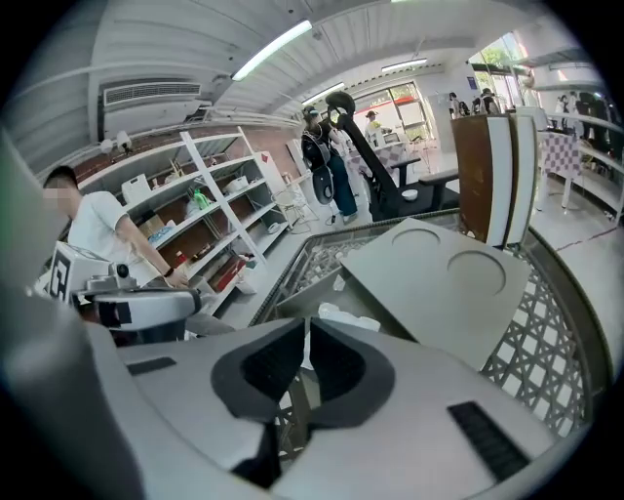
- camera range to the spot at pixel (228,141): 1.86 m
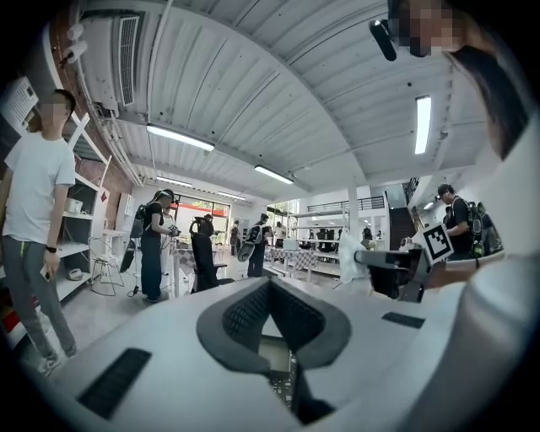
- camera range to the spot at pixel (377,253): 0.18 m
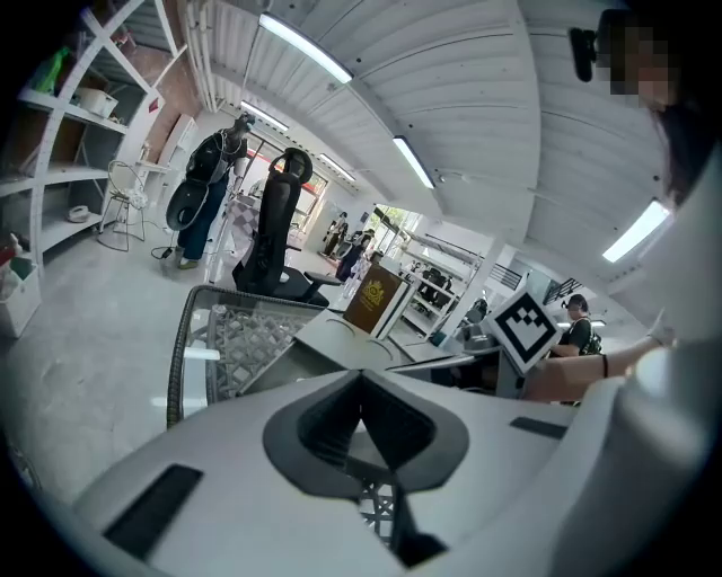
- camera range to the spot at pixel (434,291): 3.87 m
